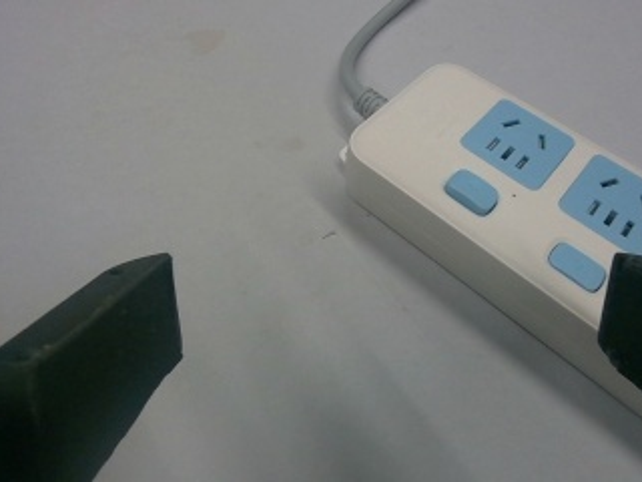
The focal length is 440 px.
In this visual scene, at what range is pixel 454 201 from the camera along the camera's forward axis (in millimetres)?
150

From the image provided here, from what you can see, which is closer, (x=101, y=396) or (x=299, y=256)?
(x=101, y=396)

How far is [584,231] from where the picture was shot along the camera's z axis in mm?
143

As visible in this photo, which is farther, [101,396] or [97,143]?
[97,143]

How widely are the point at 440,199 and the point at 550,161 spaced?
4.8 centimetres

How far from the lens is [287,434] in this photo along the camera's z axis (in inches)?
5.62

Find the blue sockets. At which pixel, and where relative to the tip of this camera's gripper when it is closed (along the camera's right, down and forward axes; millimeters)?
(516, 141), offset (59, -45, 51)

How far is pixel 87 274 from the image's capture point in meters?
0.17

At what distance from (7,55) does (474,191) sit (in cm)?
24.3

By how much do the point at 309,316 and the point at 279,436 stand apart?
0.137 ft

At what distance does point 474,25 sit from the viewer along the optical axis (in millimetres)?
244

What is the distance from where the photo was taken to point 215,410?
0.15 metres

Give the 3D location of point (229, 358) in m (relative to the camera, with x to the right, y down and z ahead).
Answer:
(-0.032, 0.041, 0.155)

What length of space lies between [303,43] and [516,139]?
0.429 feet

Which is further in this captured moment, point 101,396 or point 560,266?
point 560,266

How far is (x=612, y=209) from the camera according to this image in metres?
0.15

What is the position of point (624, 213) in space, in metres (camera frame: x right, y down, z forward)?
(0.108, -0.010, 0.146)

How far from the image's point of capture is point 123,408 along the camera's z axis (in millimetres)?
76
